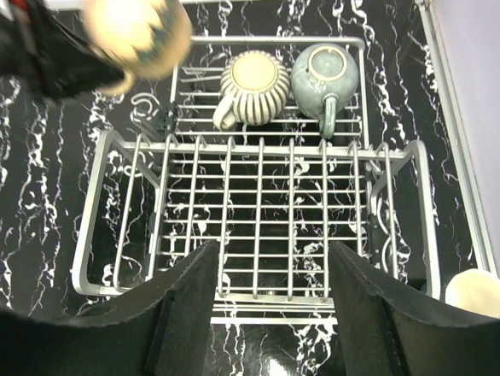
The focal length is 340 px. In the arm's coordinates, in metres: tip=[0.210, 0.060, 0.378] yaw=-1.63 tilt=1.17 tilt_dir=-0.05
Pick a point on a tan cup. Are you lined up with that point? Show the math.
Tan cup: pixel (476, 291)
Spot straight below the gripper: (281, 291)
Error right in the image ≈ 0.236 m
Error up in the image ≈ -0.008 m
Image right, in the arm's axes = (cos(yaw), sin(yaw)) = (cos(-1.63), sin(-1.63)) = (-0.059, -0.998)
Image up, in the arm's axes = (-sin(yaw), cos(yaw)) = (0.998, -0.059)
Move = error right * image right + error up * image up = 0.236 * (-0.059, -0.998) + (-0.008) * (0.998, -0.059) = (-0.022, -0.235) m
New position = tip + move = (0.210, 0.060) + (-0.022, -0.235) = (0.188, -0.175) m
Distance to move = sqrt((-0.022)^2 + (-0.235)^2) = 0.236 m
Lined up (within 0.02 m)? 0.236 >= 0.02, so no
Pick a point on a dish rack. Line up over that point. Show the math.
Dish rack: pixel (279, 193)
Spot straight below the gripper: (281, 291)
Error right in the image ≈ -0.002 m
Error up in the image ≈ 0.153 m
Image right, in the arm's axes = (cos(yaw), sin(yaw)) = (cos(-1.63), sin(-1.63)) = (-0.059, -0.998)
Image up, in the arm's axes = (-sin(yaw), cos(yaw)) = (0.998, -0.059)
Move = error right * image right + error up * image up = -0.002 * (-0.059, -0.998) + 0.153 * (0.998, -0.059) = (0.153, -0.007) m
New position = tip + move = (0.210, 0.060) + (0.153, -0.007) = (0.363, 0.053) m
Distance to move = sqrt(0.153^2 + (-0.007)^2) = 0.153 m
Lined up to begin with (within 0.02 m)? 0.153 >= 0.02, so no
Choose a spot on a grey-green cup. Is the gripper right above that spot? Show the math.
Grey-green cup: pixel (325, 72)
Spot straight below the gripper: (281, 291)
Error right in the image ≈ 0.064 m
Error up in the image ≈ 0.279 m
Image right, in the arm's axes = (cos(yaw), sin(yaw)) = (cos(-1.63), sin(-1.63)) = (-0.059, -0.998)
Image up, in the arm's axes = (-sin(yaw), cos(yaw)) = (0.998, -0.059)
Move = error right * image right + error up * image up = 0.064 * (-0.059, -0.998) + 0.279 * (0.998, -0.059) = (0.275, -0.080) m
New position = tip + move = (0.210, 0.060) + (0.275, -0.080) = (0.485, -0.020) m
Distance to move = sqrt(0.275^2 + (-0.080)^2) = 0.286 m
Lined up (within 0.02 m)? 0.286 >= 0.02, so no
